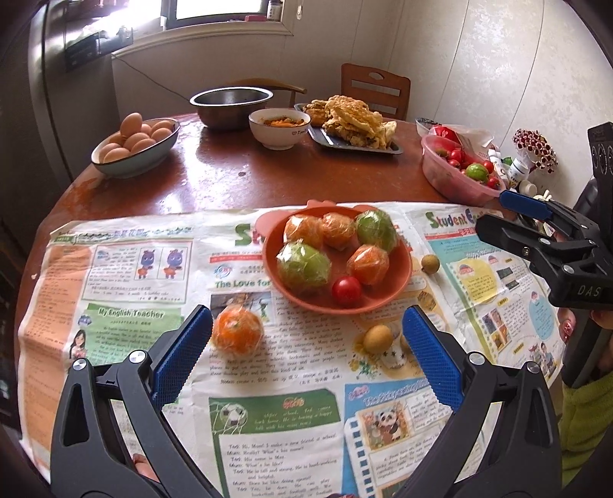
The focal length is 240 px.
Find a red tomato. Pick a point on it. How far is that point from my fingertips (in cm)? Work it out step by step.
Where the fingertips would meet: pixel (306, 307), depth ≈ 13.1 cm
Red tomato: pixel (348, 287), depth ≈ 20.8 cm
Ahead = object depth - fingertip depth = 20.8 - 13.1 = 7.7 cm
Right of the fingertips ≈ 3.8 cm
Down from the fingertips ≈ 0.3 cm
Straight-line distance = √(ahead² + right² + down²) = √(7.7² + 3.8² + 0.3²) = 8.6 cm
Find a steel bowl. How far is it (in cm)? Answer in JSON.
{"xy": [224, 109], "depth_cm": 38.7}
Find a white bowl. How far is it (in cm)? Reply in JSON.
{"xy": [277, 139], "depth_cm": 37.6}
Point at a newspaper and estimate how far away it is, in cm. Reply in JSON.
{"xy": [316, 415], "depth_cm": 15.3}
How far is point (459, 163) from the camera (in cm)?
40.2
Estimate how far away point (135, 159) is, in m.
0.281
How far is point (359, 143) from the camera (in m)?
0.451
